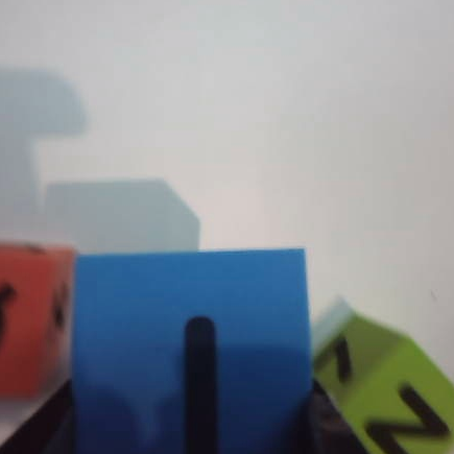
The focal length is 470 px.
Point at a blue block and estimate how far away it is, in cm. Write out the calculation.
Position in the image: (143, 393)
Opposite edges: (73, 352), (309, 352)
Size in the image = 309 - 73 = 236 px
Real size ≈ 4.8 cm
Distance from the camera = focal length · real size / size in the image = 470 · 4.8 / 236 = 9.6 cm
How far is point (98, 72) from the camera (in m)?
0.218
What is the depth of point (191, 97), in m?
0.227
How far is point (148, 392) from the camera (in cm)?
9.7
